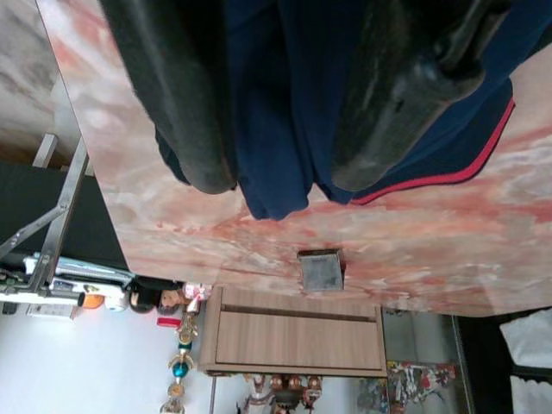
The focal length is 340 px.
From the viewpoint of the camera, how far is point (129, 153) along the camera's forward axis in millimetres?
263

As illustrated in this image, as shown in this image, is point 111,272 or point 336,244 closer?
point 336,244

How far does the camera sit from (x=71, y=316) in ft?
4.705

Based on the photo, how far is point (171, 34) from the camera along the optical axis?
57 millimetres

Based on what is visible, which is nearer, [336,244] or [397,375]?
[336,244]

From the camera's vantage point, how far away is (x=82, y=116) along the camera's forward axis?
0.742ft

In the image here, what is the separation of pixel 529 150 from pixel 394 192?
101 millimetres

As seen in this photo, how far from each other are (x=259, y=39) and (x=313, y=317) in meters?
1.098

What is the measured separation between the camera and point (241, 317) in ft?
3.553

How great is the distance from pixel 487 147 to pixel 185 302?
1394mm

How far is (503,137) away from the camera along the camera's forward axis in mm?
219

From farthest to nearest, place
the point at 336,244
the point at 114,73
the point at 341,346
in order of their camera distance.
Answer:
the point at 341,346 → the point at 336,244 → the point at 114,73

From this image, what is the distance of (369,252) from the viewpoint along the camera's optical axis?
1.457 ft

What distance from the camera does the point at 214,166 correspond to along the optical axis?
0.082 m

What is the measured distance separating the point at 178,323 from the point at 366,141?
4.801 feet

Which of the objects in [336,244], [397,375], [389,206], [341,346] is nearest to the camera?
[389,206]

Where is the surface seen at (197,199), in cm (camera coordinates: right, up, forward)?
(-7.5, 1.3, 33.2)

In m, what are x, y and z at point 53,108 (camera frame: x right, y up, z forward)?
(-0.872, 0.410, 1.335)

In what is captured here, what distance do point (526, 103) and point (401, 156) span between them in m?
0.168

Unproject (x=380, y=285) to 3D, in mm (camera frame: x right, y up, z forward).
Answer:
(185, -127, 601)

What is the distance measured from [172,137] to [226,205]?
275 millimetres

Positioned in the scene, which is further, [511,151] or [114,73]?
[511,151]

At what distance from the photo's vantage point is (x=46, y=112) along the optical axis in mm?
1364
